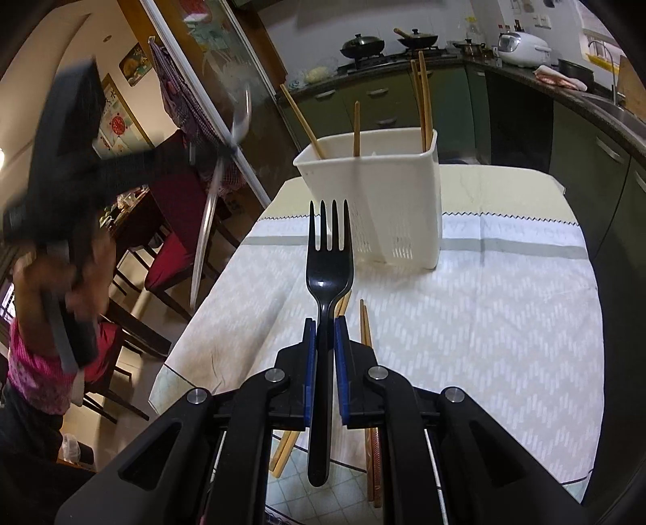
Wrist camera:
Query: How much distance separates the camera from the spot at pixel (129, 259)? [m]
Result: The camera is separated from the spot at pixel (129, 259) by 2.869m.
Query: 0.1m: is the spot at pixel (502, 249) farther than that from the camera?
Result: Yep
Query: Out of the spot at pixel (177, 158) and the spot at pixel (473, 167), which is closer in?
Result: Between the spot at pixel (473, 167) and the spot at pixel (177, 158), the nearer to the camera turns out to be the spot at pixel (177, 158).
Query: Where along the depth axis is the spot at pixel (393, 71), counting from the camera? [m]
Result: The depth of the spot at pixel (393, 71) is 1.139m.
